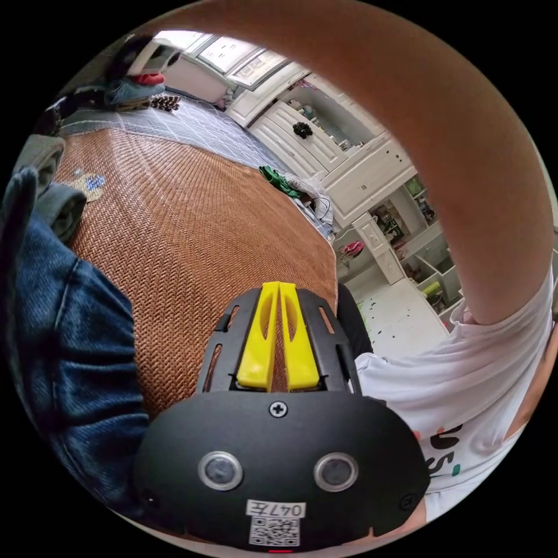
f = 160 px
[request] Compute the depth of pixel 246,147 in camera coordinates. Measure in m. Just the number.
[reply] 1.160
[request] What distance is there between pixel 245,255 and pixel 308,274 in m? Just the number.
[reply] 0.246
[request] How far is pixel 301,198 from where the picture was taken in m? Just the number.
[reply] 1.283
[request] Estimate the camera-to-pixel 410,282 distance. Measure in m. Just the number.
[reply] 1.707
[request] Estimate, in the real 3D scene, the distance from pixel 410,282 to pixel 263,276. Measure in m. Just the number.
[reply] 2.205
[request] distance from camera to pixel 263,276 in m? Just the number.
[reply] 0.309
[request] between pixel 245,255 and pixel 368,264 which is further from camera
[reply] pixel 368,264
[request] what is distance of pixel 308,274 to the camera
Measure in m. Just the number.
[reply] 0.498
